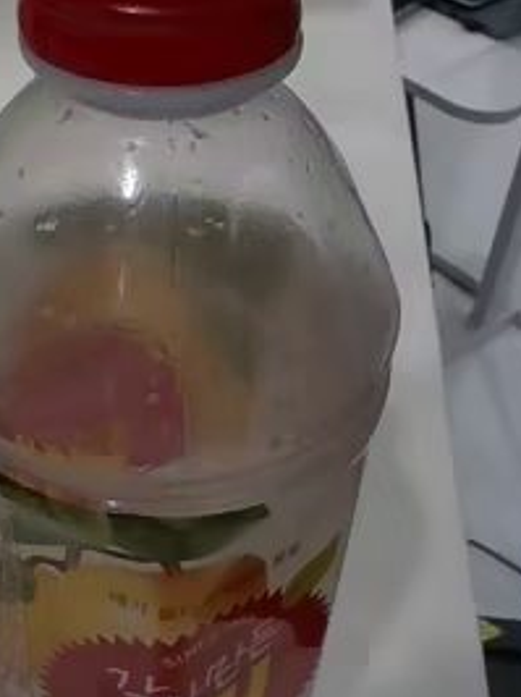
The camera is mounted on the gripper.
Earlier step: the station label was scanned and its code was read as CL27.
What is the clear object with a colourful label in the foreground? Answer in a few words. A drink bottle
Pixel (145, 640) and the bottle near (155, 368): which of them is farther from the lens? Pixel (145, 640).
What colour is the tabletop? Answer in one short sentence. The tabletop is white.
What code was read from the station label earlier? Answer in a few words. CL27
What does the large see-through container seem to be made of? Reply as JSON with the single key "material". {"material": "plastic"}
